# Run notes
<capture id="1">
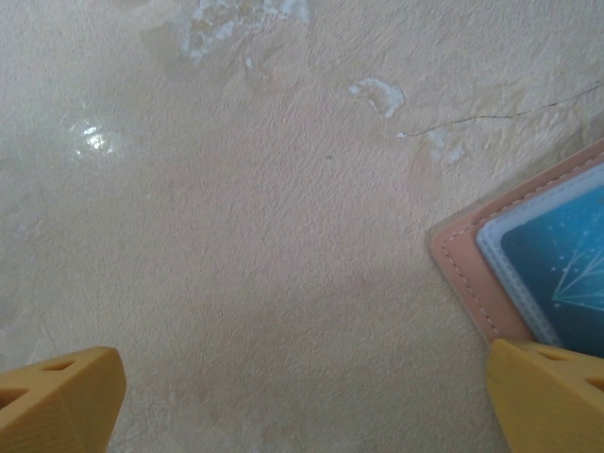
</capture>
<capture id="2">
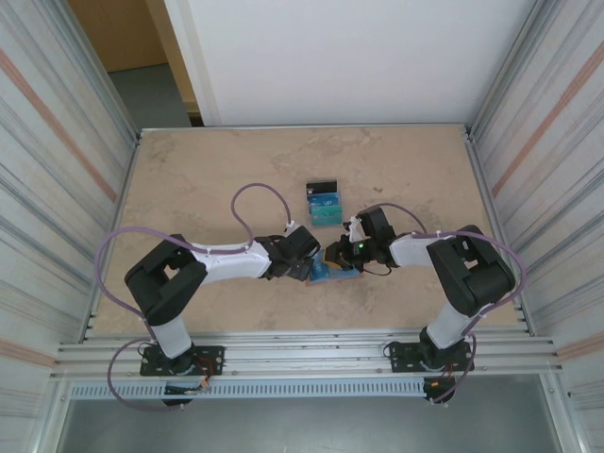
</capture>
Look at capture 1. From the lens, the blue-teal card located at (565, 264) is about 8.3 centimetres away.
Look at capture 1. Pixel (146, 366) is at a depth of 11.3 centimetres.
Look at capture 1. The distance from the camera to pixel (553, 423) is 7.1 centimetres.
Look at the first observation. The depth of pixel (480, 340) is 9.5 centimetres.
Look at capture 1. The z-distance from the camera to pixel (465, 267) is 9.6 centimetres.
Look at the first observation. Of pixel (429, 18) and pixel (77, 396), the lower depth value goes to pixel (77, 396).
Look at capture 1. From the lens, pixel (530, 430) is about 7.8 centimetres away.
